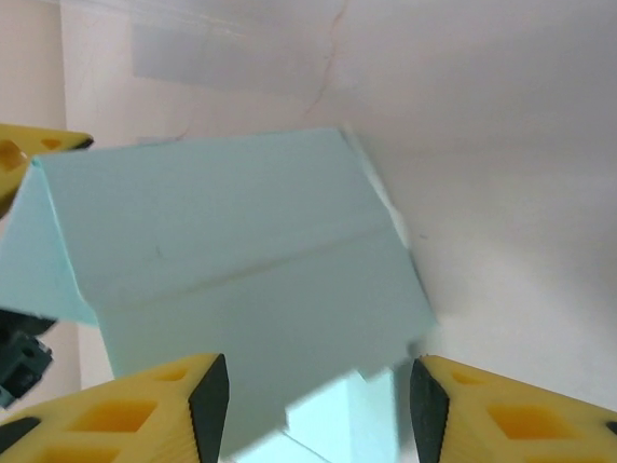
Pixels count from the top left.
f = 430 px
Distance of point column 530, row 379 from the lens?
116mm.

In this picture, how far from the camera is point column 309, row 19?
181mm.

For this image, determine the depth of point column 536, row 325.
114mm.

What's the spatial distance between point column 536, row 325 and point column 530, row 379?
16mm.

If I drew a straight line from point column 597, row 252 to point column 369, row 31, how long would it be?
106mm.

